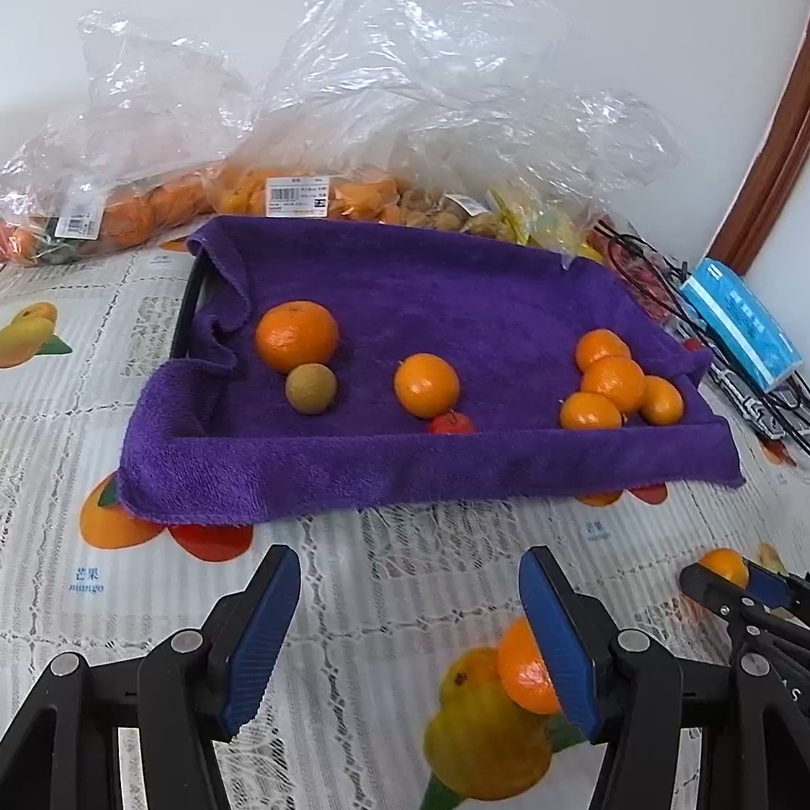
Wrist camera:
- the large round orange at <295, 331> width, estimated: 4.2 cm
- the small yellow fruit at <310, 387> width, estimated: 2.4 cm
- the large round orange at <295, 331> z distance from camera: 20.7 cm
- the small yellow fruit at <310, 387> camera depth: 20.2 cm
